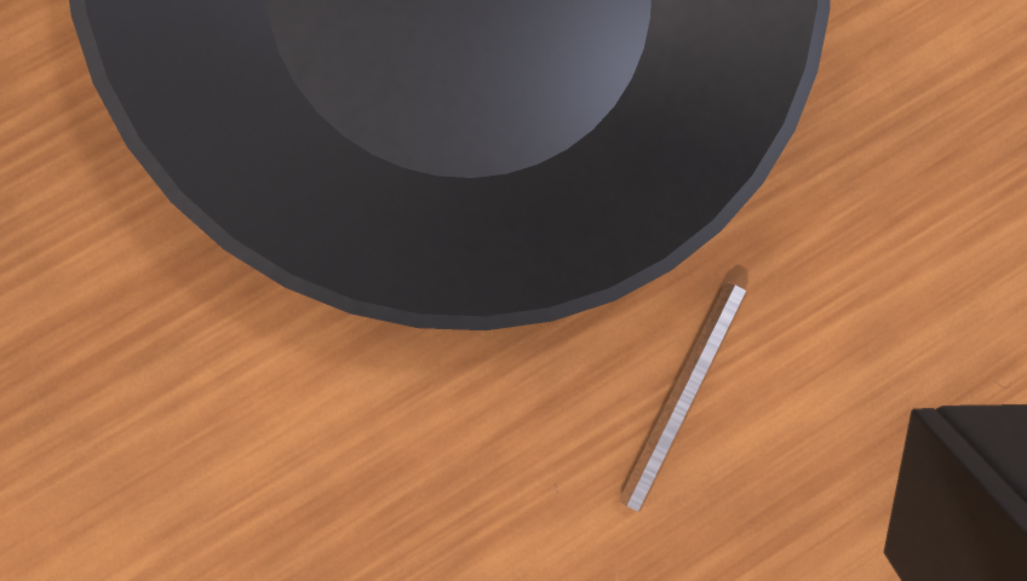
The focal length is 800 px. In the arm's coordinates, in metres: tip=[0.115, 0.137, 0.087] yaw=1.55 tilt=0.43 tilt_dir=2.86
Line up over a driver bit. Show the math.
Driver bit: at (683, 396)
Spot straight below the gripper: (420, 386)
Error right in the picture ≈ 0.062 m
Error up in the picture ≈ -0.004 m
Picture right, in the arm's axes = (cos(yaw), sin(yaw)) = (cos(1.55), sin(1.55)) = (0.021, 1.000)
Picture up, in the arm's axes = (-sin(yaw), cos(yaw)) = (-1.000, 0.021)
Move = error right * picture right + error up * picture up = 0.062 * (0.021, 1.000) + (-0.004) * (-1.000, 0.021) = (0.005, 0.062) m
Goal = tip + move = (0.115, 0.137) + (0.005, 0.062) = (0.120, 0.199) m
Distance to move = sqrt(0.005^2 + 0.062^2) = 0.062 m
Lined up to begin with (within 0.02 m)? 0.062 >= 0.02, so no
